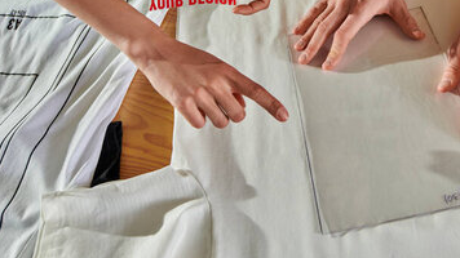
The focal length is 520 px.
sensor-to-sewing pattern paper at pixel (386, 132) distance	0.596 m
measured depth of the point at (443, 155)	0.577 m
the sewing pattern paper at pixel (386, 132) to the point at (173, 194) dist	0.246 m
